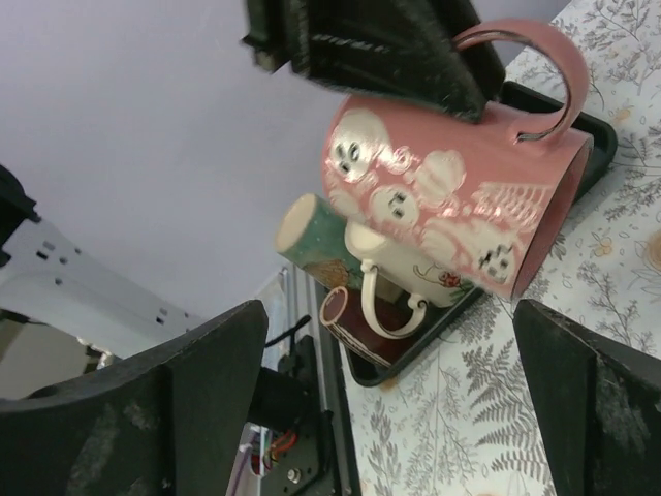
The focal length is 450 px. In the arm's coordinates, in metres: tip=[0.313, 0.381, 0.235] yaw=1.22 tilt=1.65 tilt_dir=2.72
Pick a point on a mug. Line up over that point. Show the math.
Mug: pixel (460, 186)
Going straight down, the gripper lands at: (644, 480)
Offset right in the picture ≈ 0.023 m (as if seen from straight overhead; perspective puts the point's pixel left of the landing spot)
Offset up in the picture ≈ 0.065 m
Picture right, in the arm's axes = (cos(yaw), sin(yaw)) = (cos(1.22), sin(1.22)) = (0.344, 0.939)
Picture up, in the arm's axes = (-sin(yaw), cos(yaw)) = (-0.939, 0.344)
Move = offset right × picture right + offset up × picture up = 0.023 × (0.344, 0.939) + 0.065 × (-0.939, 0.344) = (-0.053, 0.044) m
New position = tip + move = (0.313, 0.381) + (-0.053, 0.044) = (0.260, 0.425) m
Length of the move = √((-0.053)² + 0.044²) = 0.069 m
Lined up to begin with (within 0.02 m)? 0.069 ≥ 0.02, so no
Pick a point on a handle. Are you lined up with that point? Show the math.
Handle: pixel (416, 302)
Going straight down, the gripper lands at: (644, 480)
Offset right in the picture ≈ -0.133 m
Offset up in the picture ≈ 0.186 m
Picture right, in the arm's axes = (cos(yaw), sin(yaw)) = (cos(1.22), sin(1.22)) = (0.344, 0.939)
Picture up, in the arm's axes = (-sin(yaw), cos(yaw)) = (-0.939, 0.344)
Move = offset right × picture right + offset up × picture up = -0.133 × (0.344, 0.939) + 0.186 × (-0.939, 0.344) = (-0.220, -0.061) m
New position = tip + move = (0.313, 0.381) + (-0.220, -0.061) = (0.093, 0.320) m
Length of the move = √((-0.220)² + (-0.061)²) = 0.228 m
Lined up (within 0.02 m)? 0.228 ≥ 0.02, so no
